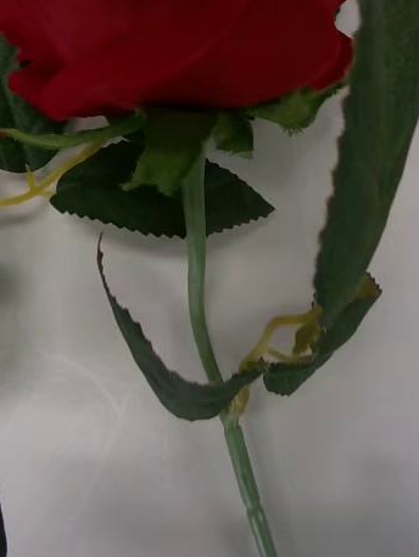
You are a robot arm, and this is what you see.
[INFO] distance between the spot at pixel (369, 510) and the spot at pixel (239, 442) (meters): 0.05
[INFO] range to the spot at pixel (369, 510) (meters): 0.16
[INFO] depth at the spot at pixel (363, 320) (meters): 0.15
[INFO] spatial distance the spot at pixel (102, 285) to the spot at pixel (406, 398) (meters): 0.10
[INFO] the spot at pixel (267, 550) or the spot at pixel (269, 193) farther away: spot at pixel (267, 550)
[INFO] viewer distance to the spot at pixel (102, 285) (meters): 0.14
